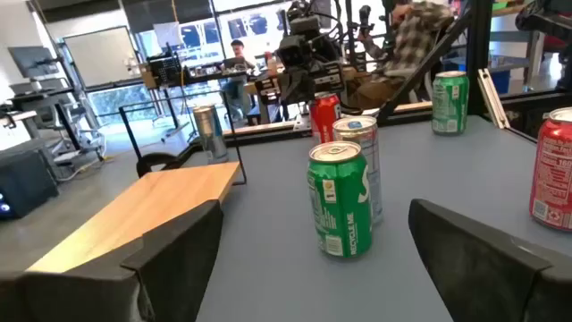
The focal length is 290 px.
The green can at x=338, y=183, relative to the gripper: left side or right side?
right

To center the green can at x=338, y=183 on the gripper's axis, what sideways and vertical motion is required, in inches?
right: 1.5 inches, then down: 2.5 inches

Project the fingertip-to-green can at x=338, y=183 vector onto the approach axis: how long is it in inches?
6.6 inches

